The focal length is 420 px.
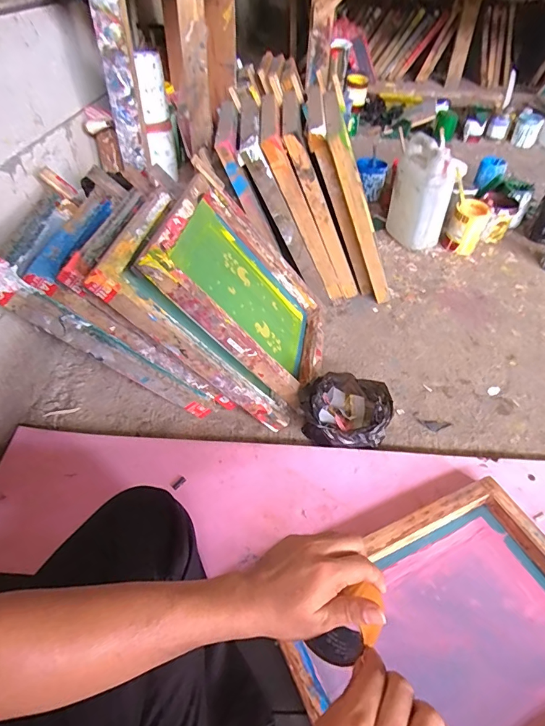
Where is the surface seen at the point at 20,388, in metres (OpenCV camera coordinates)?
(-0.492, 0.050, 0.827)

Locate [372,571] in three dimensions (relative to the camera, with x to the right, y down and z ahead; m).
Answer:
(0.096, 0.201, 0.401)

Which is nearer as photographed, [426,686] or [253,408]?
[426,686]

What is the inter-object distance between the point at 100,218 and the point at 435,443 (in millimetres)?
807

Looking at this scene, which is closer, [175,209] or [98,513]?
[98,513]

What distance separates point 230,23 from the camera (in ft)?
3.931

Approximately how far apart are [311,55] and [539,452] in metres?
1.742

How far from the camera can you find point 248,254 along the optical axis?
99.0cm

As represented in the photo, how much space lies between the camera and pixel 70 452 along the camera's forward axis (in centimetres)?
79.9

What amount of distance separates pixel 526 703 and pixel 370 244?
2.991ft

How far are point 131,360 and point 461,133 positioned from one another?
1.976 m

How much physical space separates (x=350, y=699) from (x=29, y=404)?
2.570ft

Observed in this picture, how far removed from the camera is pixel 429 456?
32.20 inches

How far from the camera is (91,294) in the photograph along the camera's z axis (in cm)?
68.1

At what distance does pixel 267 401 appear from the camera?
32.84 inches

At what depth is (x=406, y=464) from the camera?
31.69 inches

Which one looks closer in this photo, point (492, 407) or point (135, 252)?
point (135, 252)

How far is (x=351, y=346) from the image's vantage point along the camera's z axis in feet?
3.460

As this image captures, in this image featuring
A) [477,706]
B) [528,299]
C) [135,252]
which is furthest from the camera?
[528,299]

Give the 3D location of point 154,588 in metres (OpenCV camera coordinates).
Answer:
(-0.110, 0.210, 0.391)

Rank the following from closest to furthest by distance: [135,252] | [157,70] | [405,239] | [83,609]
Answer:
[83,609] → [135,252] → [157,70] → [405,239]

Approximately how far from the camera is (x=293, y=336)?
3.246 feet

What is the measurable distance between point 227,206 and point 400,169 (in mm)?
658
